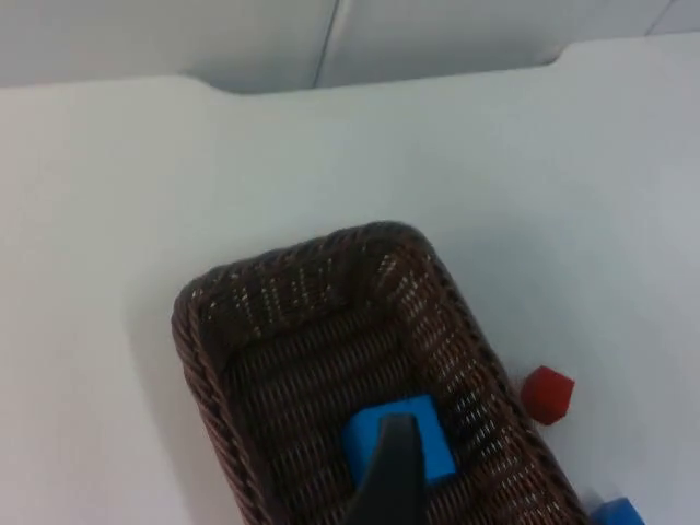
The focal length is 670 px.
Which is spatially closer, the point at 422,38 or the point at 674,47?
the point at 422,38

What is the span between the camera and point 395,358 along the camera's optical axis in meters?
0.502

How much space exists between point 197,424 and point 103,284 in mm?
123

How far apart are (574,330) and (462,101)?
249mm

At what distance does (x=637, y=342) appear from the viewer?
0.573 m

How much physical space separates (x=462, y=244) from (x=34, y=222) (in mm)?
336

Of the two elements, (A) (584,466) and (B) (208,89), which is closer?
(A) (584,466)

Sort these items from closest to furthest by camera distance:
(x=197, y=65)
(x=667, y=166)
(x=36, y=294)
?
1. (x=36, y=294)
2. (x=197, y=65)
3. (x=667, y=166)

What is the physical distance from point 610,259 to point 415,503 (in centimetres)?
57.0

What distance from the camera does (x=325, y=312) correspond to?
50.1cm

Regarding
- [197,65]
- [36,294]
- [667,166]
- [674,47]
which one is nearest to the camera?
[36,294]

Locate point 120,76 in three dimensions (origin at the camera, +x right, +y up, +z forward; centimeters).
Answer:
(-19.4, 16.5, 56.3)

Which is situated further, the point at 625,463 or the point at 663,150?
the point at 663,150

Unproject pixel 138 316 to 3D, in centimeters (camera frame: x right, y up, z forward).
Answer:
(-15.3, -3.0, 47.8)

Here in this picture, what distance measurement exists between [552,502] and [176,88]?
438 millimetres

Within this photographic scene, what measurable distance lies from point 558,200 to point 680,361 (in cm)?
17.5

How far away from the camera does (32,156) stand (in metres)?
0.515

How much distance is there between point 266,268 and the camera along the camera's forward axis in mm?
444

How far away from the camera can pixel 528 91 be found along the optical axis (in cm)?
68.7

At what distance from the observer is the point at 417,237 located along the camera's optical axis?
48.4cm

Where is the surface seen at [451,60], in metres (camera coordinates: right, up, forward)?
(0.101, 0.223, 0.702)

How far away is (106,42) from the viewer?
52.7 cm

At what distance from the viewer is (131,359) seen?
463 millimetres
